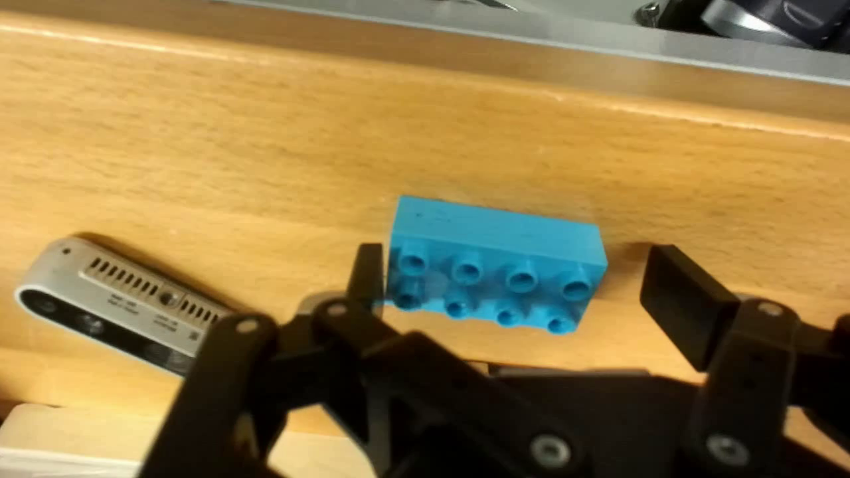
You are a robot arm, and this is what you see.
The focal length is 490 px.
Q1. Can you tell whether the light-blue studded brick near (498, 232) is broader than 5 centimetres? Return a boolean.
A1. False

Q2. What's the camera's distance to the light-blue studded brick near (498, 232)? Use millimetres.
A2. 149 millimetres

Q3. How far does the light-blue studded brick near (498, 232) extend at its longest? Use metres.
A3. 0.063 metres

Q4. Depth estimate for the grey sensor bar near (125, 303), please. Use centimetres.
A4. 17.9 centimetres

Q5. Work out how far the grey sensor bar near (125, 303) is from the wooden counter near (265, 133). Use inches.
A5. 3.5 inches

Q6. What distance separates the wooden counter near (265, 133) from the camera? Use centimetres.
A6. 14.6 centimetres

